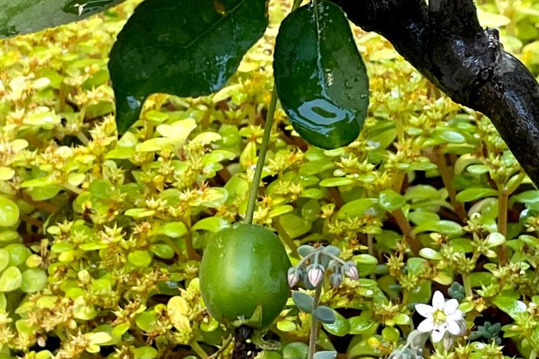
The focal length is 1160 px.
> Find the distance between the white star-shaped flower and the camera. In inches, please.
8.4 inches.
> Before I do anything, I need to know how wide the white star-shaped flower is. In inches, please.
Best guess: 0.3 inches.
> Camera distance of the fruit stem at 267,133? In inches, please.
Depth: 8.5 inches.
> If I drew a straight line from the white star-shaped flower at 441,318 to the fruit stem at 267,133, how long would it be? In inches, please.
1.8 inches or so.
